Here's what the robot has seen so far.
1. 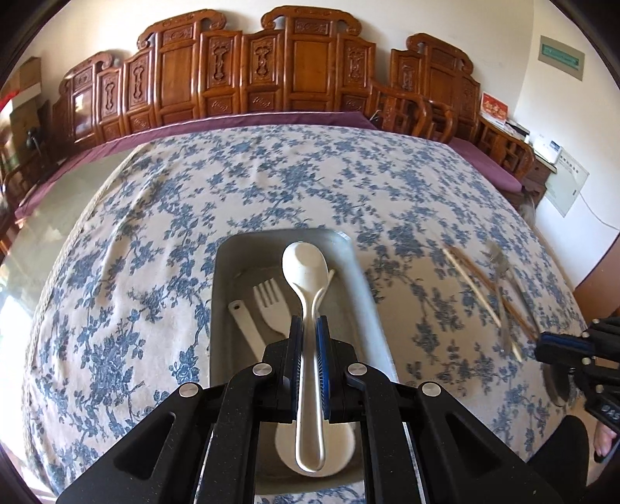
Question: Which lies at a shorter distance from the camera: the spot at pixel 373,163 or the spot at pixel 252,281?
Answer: spot at pixel 252,281

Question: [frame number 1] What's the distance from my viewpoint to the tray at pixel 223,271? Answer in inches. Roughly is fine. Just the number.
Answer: 8

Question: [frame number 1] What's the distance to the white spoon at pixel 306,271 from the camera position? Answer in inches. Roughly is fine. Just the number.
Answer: 5

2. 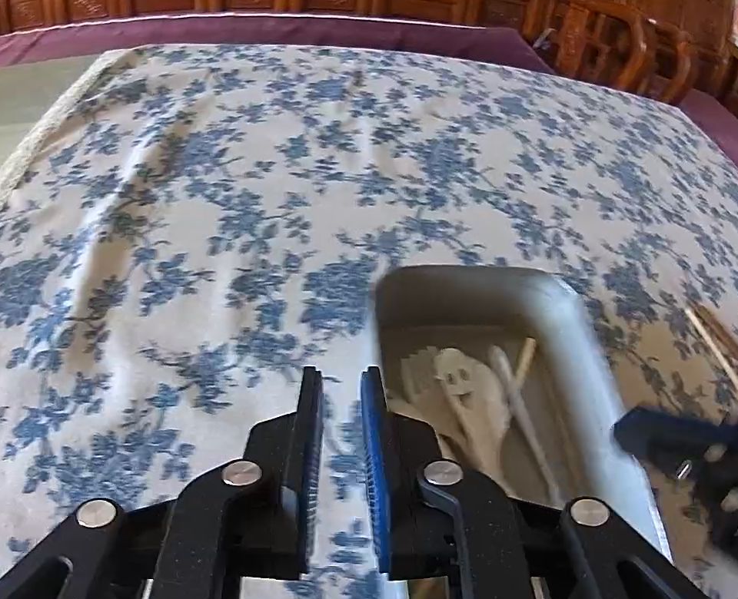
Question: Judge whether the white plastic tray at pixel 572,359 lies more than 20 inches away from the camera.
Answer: No.

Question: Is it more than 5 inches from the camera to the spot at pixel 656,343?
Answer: Yes.

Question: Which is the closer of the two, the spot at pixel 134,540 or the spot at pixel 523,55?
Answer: spot at pixel 134,540

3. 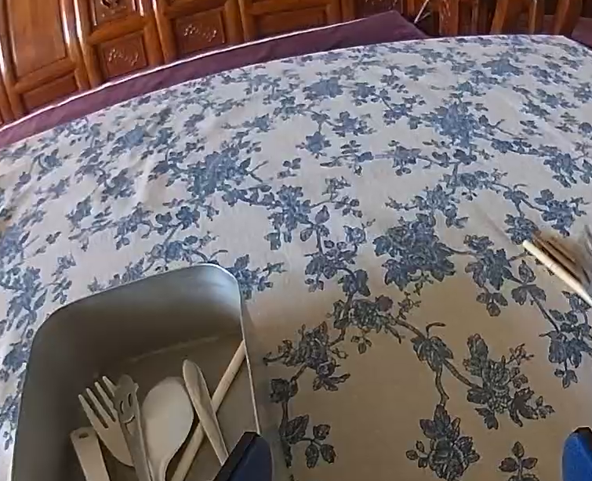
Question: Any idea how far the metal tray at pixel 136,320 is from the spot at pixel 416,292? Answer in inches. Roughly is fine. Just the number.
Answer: 6

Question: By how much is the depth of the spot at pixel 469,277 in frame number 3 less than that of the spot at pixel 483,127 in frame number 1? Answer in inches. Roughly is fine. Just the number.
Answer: 31

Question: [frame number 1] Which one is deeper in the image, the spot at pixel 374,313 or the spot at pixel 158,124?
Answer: spot at pixel 158,124

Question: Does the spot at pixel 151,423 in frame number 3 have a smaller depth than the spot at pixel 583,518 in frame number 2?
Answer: No.

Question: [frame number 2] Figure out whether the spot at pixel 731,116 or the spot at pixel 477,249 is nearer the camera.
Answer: spot at pixel 477,249

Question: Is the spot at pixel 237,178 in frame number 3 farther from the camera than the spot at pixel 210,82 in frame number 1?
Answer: No.

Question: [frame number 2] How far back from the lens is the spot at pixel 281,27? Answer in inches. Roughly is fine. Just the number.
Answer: 38

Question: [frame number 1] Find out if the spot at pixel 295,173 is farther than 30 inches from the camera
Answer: No.

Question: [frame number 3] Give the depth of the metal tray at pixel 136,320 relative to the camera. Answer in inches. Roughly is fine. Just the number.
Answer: 10

